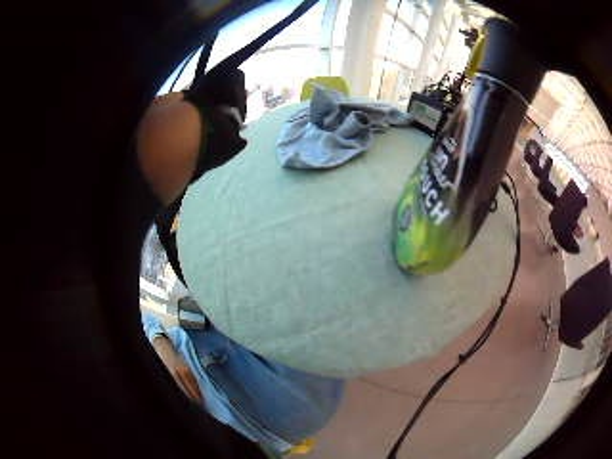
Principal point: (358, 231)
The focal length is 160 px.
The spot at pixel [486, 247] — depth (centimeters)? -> The camera is 18.0 cm from the spot at pixel [486, 247].
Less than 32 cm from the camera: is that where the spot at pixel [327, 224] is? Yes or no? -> yes
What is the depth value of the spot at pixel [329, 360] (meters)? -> Depth: 0.106 m.
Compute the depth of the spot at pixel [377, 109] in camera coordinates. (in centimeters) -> The camera is 30.0 cm from the spot at pixel [377, 109].
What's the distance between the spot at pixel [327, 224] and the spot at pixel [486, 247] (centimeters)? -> Roughly 22.7 cm in a straight line.
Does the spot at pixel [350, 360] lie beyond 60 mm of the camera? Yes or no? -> yes
